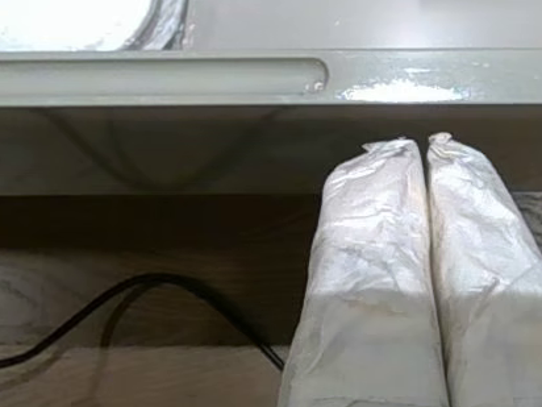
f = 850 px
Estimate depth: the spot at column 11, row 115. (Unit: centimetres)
I'd estimate 29.2cm.
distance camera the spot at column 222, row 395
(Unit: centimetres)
The camera is 83.0cm from the spot at column 222, row 395.
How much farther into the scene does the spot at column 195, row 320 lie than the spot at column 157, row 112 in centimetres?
Around 56.0cm, I think.
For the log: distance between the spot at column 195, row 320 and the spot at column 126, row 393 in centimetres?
Somewhere around 9.7cm.
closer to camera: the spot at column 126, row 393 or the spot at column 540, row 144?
The spot at column 540, row 144, it seems.
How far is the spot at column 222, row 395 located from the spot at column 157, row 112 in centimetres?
Looks like 58.8cm.
